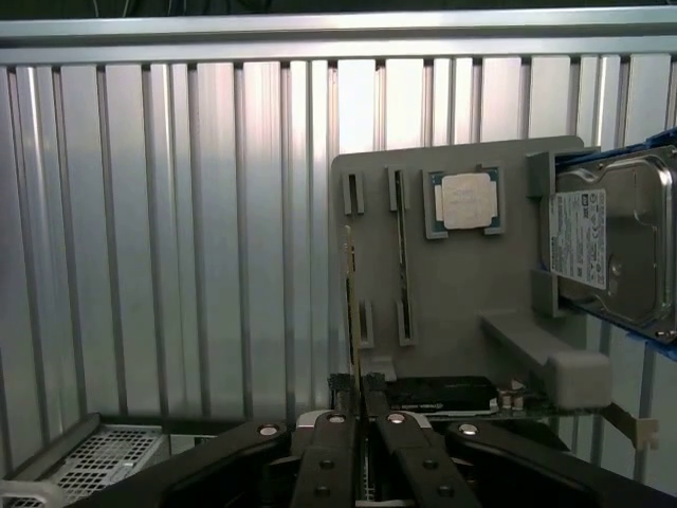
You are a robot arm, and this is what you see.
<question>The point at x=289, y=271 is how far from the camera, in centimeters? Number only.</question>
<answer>36.7</answer>
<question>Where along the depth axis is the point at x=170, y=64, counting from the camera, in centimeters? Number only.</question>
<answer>35.7</answer>
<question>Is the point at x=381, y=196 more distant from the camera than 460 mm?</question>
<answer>no</answer>
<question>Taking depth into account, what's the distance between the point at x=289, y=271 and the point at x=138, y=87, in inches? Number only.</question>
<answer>8.1</answer>
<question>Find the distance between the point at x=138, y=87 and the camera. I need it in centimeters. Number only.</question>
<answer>35.7</answer>
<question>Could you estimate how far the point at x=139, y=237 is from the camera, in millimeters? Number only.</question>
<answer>370</answer>
